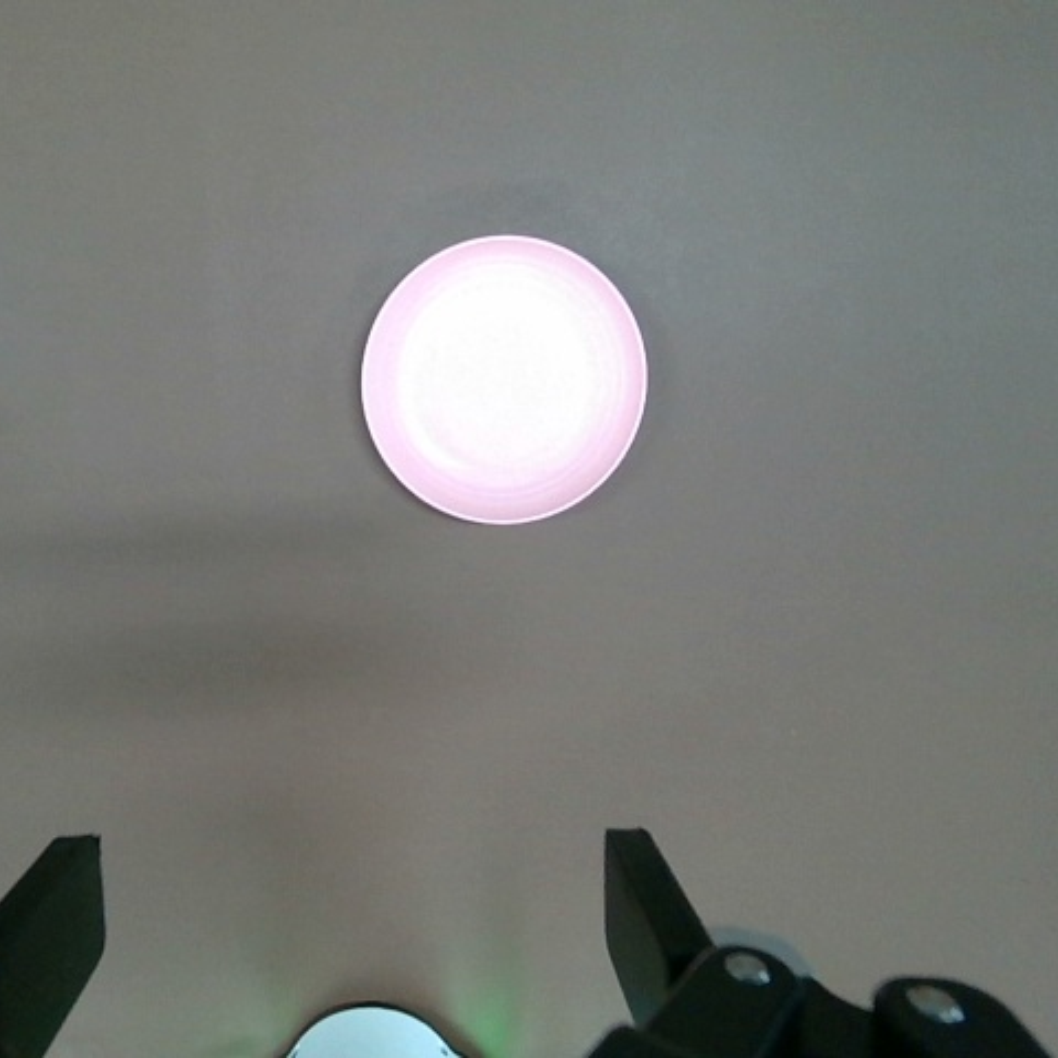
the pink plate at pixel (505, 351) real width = 7.8in
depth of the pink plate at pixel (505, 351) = 23.7in
